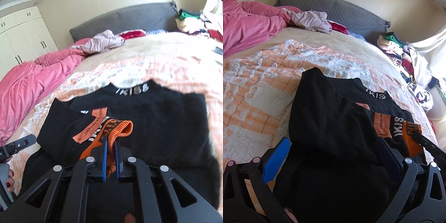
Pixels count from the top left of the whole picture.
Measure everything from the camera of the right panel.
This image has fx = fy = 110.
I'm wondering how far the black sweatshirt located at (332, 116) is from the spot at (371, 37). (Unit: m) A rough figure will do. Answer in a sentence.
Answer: The direct distance between the spot at (371, 37) and the black sweatshirt located at (332, 116) works out to 2.00m.
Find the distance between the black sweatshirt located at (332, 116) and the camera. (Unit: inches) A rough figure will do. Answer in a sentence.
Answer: Looking through the camera, the black sweatshirt located at (332, 116) is about 7in away.
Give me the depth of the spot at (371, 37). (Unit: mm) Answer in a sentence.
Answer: The spot at (371, 37) has a depth from the camera of 1482mm.
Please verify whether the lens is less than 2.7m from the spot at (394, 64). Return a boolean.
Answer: true
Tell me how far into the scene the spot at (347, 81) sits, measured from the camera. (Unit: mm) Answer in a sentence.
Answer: From the viewpoint of this photo, the spot at (347, 81) is 300mm away.
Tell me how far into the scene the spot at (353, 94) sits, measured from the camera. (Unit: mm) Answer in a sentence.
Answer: Looking through the camera, the spot at (353, 94) is about 279mm away.
